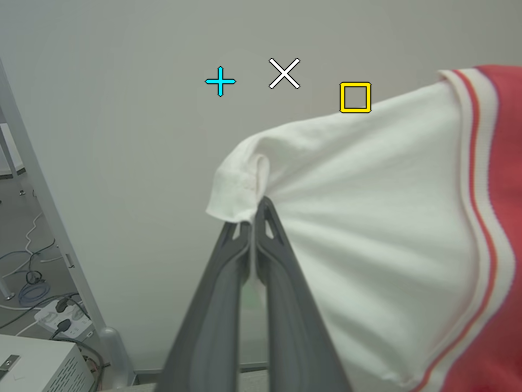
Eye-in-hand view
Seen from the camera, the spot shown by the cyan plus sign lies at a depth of thirty-six centimetres.
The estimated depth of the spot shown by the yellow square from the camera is thirty-eight centimetres.
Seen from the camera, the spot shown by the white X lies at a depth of thirty-seven centimetres.
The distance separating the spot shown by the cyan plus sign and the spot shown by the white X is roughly nine centimetres.
